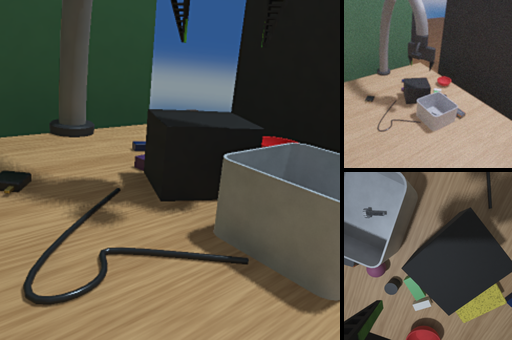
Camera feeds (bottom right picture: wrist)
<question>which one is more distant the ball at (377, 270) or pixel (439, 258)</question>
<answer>the ball at (377, 270)</answer>
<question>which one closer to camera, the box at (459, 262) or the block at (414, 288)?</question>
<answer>the box</answer>
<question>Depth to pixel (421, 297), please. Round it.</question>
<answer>roughly 30 cm</answer>
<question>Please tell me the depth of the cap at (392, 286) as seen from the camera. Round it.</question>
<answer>roughly 29 cm</answer>
